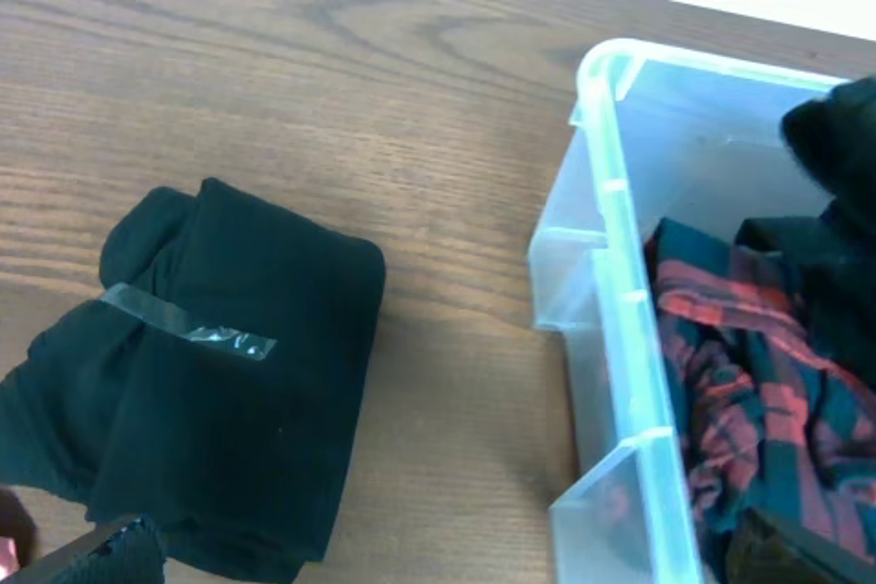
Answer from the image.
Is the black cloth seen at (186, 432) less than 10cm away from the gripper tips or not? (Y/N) N
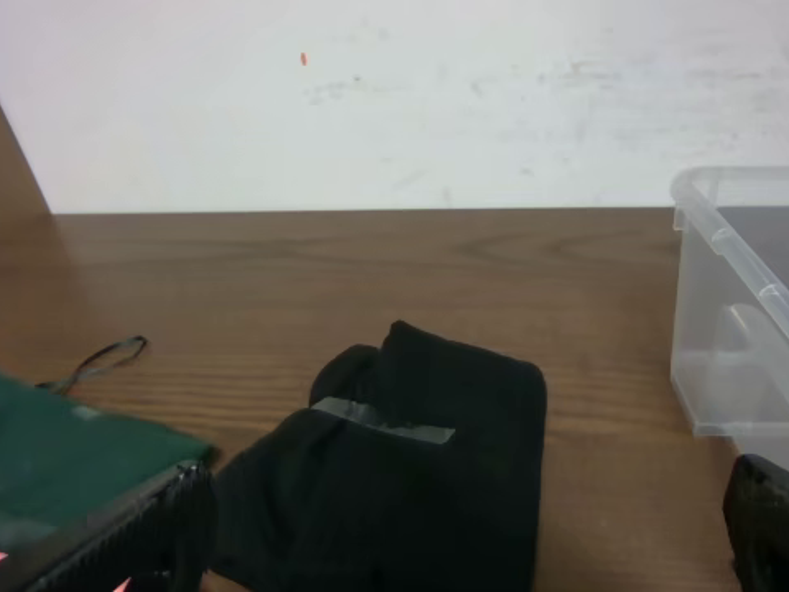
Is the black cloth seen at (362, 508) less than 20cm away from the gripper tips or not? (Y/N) Y
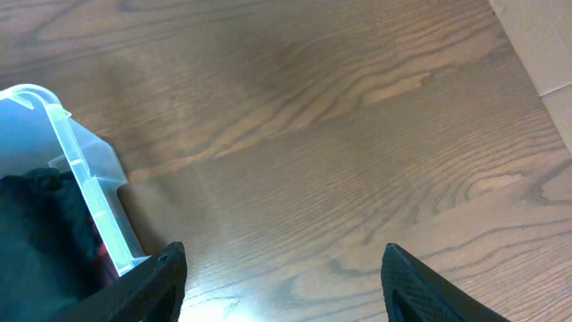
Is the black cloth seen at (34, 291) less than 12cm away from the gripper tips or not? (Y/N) N
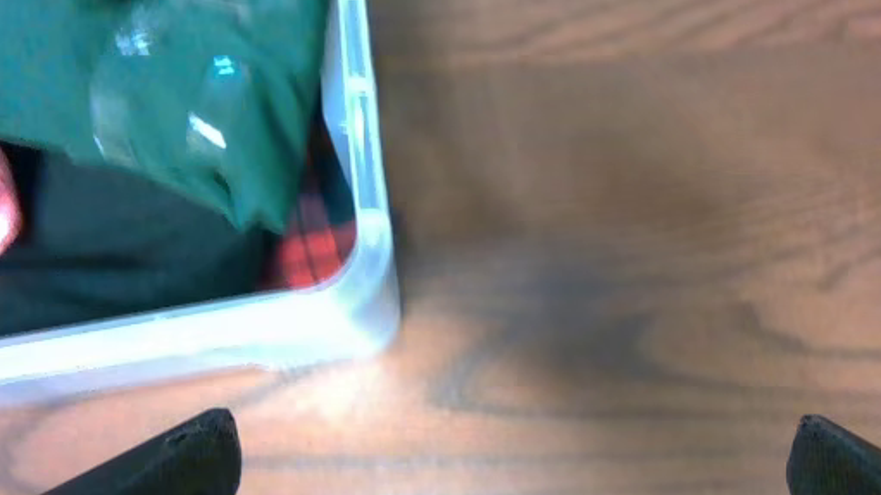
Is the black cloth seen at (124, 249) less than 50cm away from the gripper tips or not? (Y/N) Y
